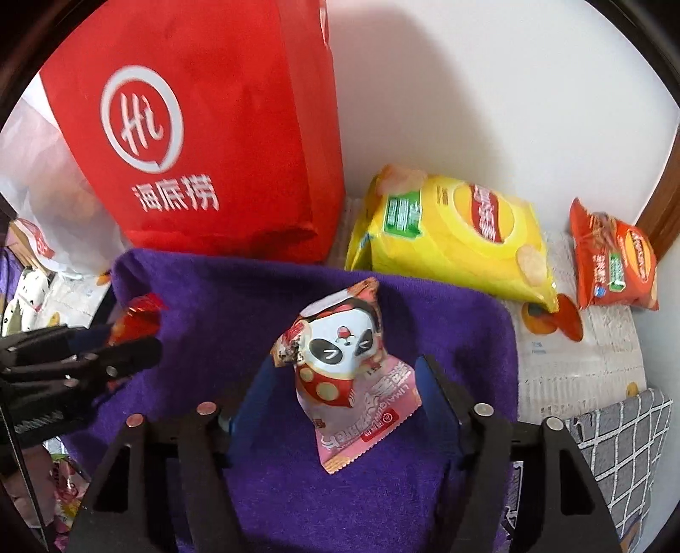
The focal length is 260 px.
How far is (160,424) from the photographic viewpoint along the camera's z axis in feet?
0.21

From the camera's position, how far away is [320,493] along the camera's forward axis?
0.404 feet

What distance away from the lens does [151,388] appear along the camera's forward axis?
158 millimetres

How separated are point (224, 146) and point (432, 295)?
15.5 centimetres

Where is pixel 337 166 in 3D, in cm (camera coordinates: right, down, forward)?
(-0.7, -10.7, 21.1)

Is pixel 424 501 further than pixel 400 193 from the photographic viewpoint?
No

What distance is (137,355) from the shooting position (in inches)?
4.15

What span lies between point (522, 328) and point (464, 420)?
0.523 feet

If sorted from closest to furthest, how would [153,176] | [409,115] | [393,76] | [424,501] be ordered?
[424,501]
[153,176]
[393,76]
[409,115]

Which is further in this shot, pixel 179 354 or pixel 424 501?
pixel 179 354

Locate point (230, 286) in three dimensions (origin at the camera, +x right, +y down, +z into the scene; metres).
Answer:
(-0.090, -0.003, 0.193)

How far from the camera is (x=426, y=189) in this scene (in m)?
0.20

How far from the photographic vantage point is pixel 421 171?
216 millimetres

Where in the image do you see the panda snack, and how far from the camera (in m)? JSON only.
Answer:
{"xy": [340, 362], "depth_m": 0.123}

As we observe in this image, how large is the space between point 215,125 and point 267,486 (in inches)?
8.34

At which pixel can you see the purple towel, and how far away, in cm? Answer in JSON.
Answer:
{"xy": [264, 306], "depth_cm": 19.1}

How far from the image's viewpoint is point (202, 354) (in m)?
0.17

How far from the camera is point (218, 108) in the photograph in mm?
97
